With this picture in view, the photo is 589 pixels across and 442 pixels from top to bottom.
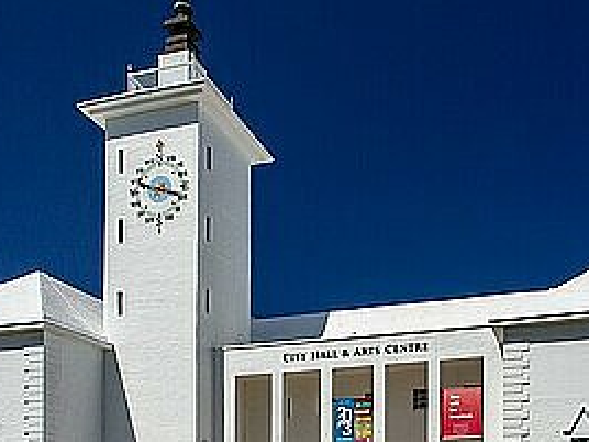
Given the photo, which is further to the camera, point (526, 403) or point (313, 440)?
point (313, 440)

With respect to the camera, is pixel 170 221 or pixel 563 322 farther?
pixel 170 221

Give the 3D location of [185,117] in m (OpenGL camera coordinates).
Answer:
(-4.14, 3.93, -44.03)

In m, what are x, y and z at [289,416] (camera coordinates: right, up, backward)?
(-0.21, -7.61, -44.91)

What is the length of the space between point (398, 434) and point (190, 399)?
8018 mm

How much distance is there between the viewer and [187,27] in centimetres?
4729

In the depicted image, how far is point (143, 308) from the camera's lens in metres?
43.3

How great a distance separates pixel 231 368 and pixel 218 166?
319 inches

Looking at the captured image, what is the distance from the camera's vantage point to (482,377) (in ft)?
135

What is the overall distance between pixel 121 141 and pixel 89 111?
195cm

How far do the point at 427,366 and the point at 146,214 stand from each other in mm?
12105

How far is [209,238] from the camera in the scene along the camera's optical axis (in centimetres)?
4414

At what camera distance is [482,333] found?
3929 centimetres

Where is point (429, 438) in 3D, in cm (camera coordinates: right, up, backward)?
(466, -750, -3971)

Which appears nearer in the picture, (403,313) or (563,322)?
(563,322)

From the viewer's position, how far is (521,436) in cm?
3696

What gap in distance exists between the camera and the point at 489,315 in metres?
42.2

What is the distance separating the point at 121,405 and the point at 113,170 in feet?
30.2

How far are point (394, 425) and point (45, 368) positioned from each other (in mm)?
13081

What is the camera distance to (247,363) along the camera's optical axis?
42959mm

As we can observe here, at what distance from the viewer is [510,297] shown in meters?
43.5
